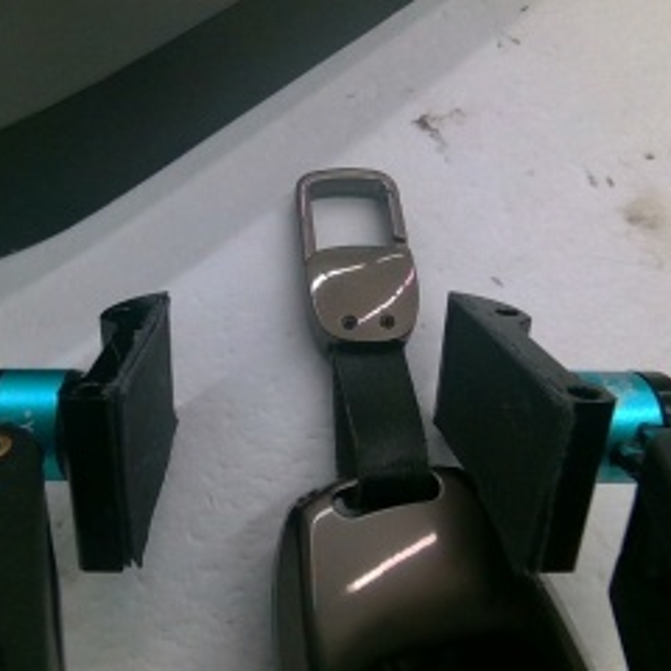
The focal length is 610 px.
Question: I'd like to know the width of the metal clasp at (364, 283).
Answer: About 2.0 centimetres.

